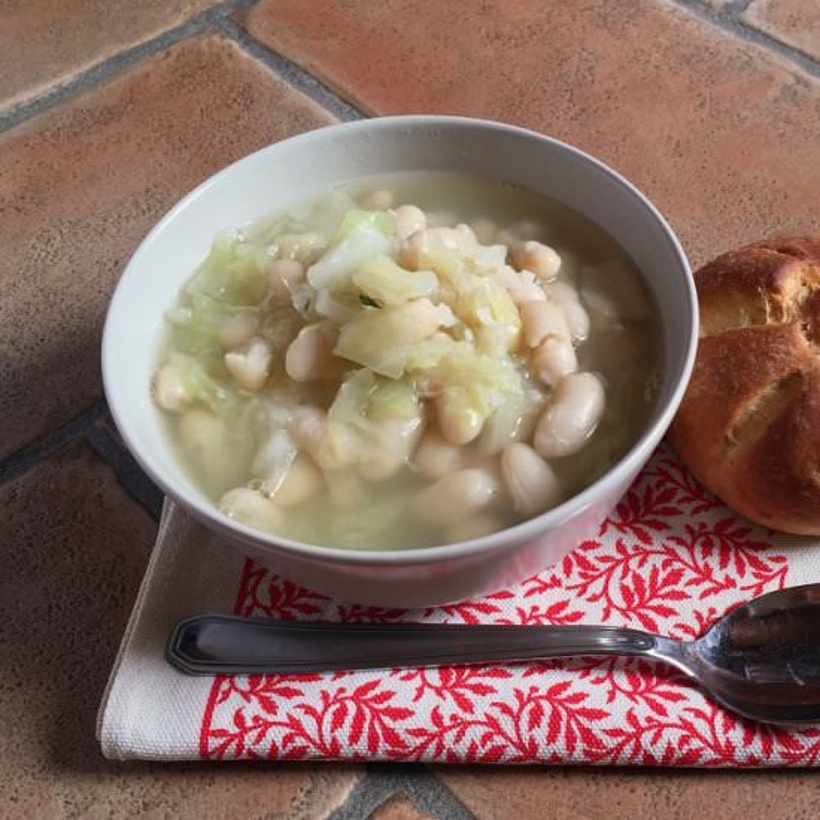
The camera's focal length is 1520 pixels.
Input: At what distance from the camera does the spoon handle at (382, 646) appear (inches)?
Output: I'd say 15.6in.
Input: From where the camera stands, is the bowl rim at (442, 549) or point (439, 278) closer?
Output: The bowl rim at (442, 549) is nearer the lens.
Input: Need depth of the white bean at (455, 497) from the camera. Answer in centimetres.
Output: 39.3cm.
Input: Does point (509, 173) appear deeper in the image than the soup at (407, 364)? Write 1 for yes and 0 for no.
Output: 1
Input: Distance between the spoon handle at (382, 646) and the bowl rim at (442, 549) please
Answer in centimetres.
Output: I get 5.1cm.
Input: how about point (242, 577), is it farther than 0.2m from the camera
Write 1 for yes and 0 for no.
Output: 1
